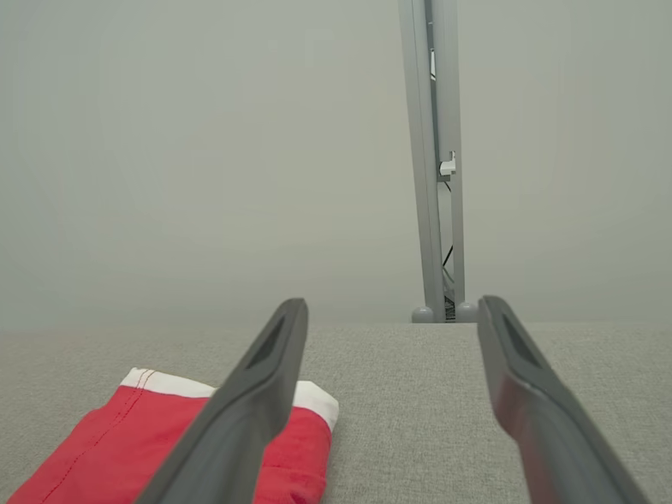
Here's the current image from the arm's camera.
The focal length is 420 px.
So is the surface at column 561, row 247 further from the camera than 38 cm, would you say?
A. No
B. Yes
B

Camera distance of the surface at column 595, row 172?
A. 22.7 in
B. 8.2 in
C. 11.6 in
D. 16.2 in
A

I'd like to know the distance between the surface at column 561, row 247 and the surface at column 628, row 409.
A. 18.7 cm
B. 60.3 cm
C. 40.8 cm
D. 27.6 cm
C

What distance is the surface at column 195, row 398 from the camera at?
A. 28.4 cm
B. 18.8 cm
A

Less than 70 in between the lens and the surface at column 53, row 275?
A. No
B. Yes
B

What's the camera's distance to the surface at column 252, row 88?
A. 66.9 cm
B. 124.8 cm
A

